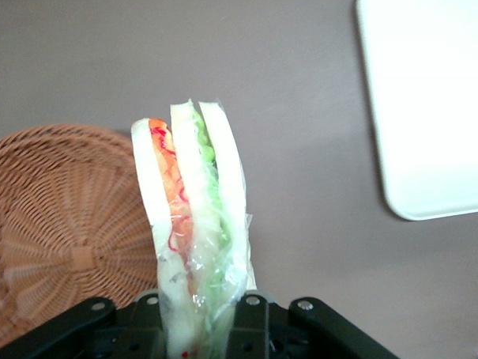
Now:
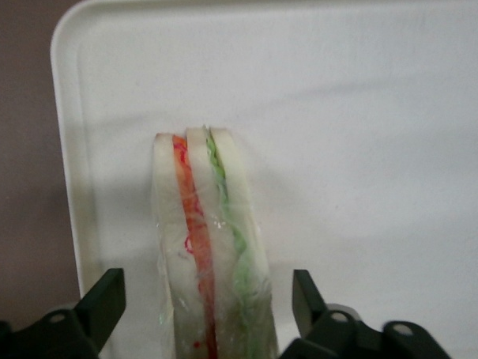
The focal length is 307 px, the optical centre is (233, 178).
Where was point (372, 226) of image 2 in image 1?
out of view
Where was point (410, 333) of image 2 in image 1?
on the gripper
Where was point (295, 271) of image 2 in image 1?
on the gripper
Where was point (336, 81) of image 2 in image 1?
out of view
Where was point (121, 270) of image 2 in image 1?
on the gripper
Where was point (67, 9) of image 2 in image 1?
out of view
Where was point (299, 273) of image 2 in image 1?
on the gripper
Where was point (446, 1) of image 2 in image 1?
out of view
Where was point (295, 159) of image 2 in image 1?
out of view
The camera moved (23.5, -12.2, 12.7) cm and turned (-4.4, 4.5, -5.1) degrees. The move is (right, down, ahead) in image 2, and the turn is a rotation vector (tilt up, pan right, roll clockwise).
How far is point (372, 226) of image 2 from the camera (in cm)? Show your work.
In image 1: out of view, so can't triangulate
Depth by eye ≈ 21.1 cm
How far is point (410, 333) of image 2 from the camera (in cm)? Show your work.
In image 1: it moves with the camera, so can't triangulate
Depth by eye ≈ 9.6 cm
